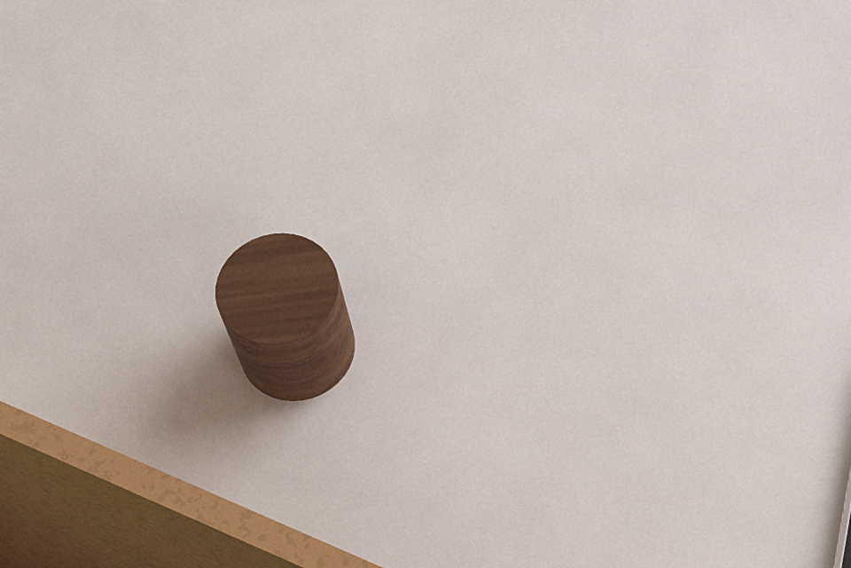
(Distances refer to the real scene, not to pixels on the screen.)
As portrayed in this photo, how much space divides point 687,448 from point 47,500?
21.9 cm

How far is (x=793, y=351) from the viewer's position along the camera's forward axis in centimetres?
58.9

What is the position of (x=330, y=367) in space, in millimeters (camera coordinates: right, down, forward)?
(-31, 27, 585)

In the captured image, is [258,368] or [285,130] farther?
[285,130]

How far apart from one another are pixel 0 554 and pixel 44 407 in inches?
2.65

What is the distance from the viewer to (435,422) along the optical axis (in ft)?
1.929

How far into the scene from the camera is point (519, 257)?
0.614m

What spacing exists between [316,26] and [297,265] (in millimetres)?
132

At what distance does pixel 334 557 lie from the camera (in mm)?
390

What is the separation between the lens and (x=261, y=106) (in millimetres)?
652

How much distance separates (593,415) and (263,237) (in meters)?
0.122

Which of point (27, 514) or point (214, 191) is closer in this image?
point (27, 514)

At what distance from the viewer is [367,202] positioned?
0.629m

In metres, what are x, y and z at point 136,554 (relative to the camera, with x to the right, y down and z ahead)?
(-0.074, 0.069, 0.458)

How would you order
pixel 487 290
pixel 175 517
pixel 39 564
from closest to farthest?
pixel 175 517 → pixel 39 564 → pixel 487 290

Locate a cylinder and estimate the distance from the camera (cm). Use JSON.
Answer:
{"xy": [286, 316], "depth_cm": 56.1}

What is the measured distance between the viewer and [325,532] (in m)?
0.574

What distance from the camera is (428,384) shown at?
0.594m
